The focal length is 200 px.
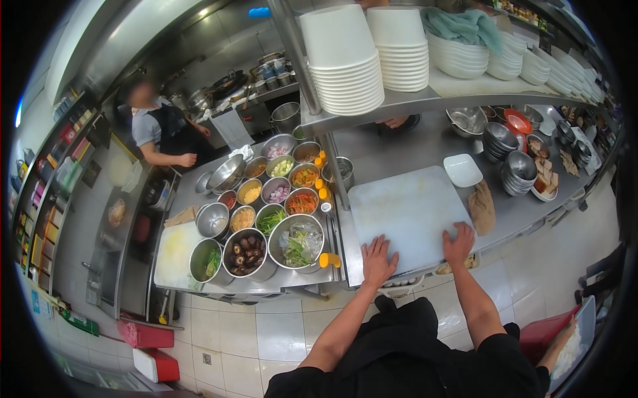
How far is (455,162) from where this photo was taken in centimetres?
64.5

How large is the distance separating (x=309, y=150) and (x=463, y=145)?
0.739 meters

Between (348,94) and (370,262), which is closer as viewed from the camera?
(348,94)

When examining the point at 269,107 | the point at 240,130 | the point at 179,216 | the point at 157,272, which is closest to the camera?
the point at 157,272

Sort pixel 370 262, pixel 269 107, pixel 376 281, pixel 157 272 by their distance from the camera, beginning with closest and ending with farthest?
pixel 376 281 → pixel 370 262 → pixel 157 272 → pixel 269 107

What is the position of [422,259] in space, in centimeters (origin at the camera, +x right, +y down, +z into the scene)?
(30.9, 19.7, 54.1)

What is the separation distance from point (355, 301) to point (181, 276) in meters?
0.753

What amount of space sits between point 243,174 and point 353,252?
55.5 centimetres

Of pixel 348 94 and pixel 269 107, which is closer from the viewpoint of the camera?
pixel 348 94

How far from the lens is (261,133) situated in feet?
5.852

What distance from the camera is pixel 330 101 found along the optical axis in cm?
37.0

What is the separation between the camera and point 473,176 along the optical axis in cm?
59.8

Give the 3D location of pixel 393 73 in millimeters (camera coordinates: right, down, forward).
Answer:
(151, -249, 345)

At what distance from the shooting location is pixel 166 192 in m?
1.541

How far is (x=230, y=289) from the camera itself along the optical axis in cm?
67.1

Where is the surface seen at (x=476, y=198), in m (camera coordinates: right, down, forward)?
(0.563, 0.014, 0.576)

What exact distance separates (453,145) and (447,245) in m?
0.570

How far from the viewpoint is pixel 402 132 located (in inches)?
34.22

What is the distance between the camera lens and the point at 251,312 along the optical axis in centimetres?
129.9

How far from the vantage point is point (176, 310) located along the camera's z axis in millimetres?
1253

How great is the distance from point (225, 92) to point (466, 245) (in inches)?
81.44

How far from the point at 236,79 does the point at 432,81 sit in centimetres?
182.5

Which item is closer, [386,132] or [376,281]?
[376,281]
